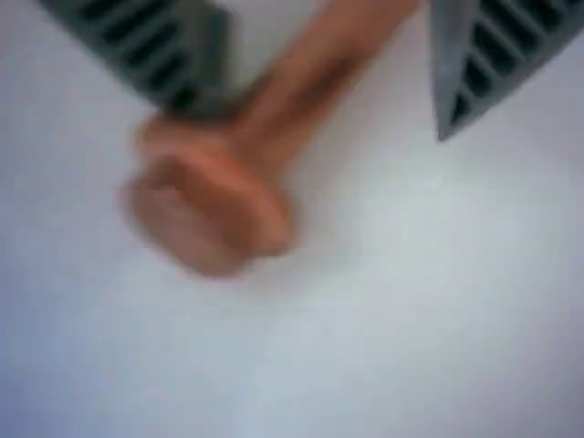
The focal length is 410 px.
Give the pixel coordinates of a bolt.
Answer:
(211,202)

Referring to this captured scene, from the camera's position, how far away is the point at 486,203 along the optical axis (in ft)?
0.332
